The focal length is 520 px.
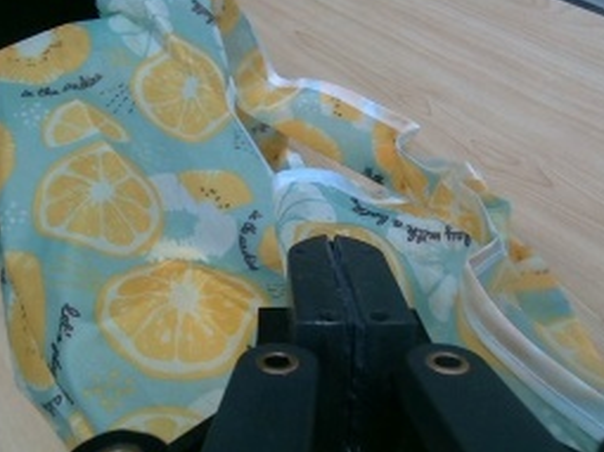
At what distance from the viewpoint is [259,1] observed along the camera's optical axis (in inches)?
19.37

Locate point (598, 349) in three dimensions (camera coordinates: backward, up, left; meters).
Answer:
(-0.262, -0.063, -0.150)

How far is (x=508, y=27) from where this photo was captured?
17.03 inches

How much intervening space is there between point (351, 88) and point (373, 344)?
13.68 inches

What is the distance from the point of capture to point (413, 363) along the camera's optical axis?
0.071 meters

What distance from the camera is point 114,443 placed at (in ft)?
0.189

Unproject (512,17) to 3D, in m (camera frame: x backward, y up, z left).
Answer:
(-0.441, 0.174, -0.176)

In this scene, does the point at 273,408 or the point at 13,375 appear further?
the point at 13,375

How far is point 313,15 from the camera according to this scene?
470 mm

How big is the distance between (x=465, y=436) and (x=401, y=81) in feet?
1.234

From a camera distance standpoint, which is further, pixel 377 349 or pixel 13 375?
pixel 13 375

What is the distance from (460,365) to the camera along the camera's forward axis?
0.236ft

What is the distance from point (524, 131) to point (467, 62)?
0.083 m

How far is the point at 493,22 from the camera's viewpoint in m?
0.439

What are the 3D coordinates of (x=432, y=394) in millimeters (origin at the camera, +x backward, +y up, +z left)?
(-64, -21, -16)

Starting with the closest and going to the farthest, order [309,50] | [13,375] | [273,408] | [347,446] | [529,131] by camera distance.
[273,408] → [347,446] → [13,375] → [529,131] → [309,50]

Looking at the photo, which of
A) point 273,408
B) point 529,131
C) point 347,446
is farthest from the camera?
point 529,131

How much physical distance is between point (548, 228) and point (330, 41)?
240 millimetres

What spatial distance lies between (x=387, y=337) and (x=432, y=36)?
1.332 ft

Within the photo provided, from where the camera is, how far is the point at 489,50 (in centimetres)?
41.6

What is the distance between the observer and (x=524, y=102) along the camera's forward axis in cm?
37.6

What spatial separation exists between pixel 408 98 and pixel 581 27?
163 mm

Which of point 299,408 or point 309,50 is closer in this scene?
point 299,408
